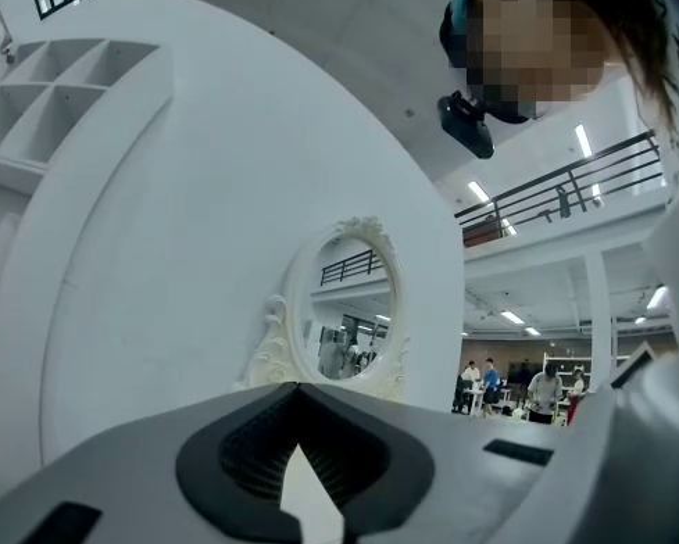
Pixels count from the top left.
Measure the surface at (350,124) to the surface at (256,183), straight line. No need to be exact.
733 mm
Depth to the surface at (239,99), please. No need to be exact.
741 mm
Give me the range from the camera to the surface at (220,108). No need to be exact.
683 mm
